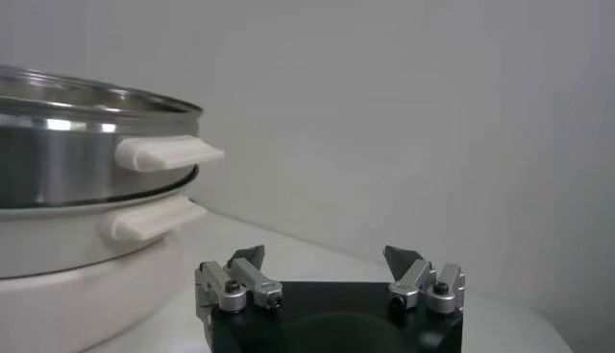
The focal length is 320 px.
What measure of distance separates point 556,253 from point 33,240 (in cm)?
64.2

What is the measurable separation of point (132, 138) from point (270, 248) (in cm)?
34.0

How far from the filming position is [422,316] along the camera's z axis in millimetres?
141

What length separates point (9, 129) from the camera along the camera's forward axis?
0.197 m

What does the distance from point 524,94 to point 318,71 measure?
312mm

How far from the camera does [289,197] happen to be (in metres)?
0.586

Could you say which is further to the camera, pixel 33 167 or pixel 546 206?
pixel 546 206

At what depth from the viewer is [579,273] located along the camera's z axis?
1.579 ft

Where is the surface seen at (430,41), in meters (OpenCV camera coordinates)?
(0.179, -0.206, 0.472)

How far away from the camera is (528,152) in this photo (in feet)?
1.527

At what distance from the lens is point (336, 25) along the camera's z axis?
1.658 ft

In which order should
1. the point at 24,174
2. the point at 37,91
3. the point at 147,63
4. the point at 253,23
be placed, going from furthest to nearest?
the point at 147,63 → the point at 253,23 → the point at 37,91 → the point at 24,174

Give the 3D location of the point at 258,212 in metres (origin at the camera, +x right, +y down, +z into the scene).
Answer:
(-0.101, 0.067, 0.608)

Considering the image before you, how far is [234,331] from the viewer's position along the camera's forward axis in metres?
0.126

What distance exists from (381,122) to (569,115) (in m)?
0.263

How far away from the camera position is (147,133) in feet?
0.852

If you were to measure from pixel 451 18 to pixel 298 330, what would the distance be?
1.613 feet

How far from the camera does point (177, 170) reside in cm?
31.9

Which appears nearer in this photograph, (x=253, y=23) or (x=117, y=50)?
(x=253, y=23)

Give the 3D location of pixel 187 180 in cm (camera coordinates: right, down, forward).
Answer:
(-13.1, 0.3, 33.3)

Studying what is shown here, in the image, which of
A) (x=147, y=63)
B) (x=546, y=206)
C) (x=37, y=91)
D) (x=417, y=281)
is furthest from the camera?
(x=147, y=63)

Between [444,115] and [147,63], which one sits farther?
[147,63]

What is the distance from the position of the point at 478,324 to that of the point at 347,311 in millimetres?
409
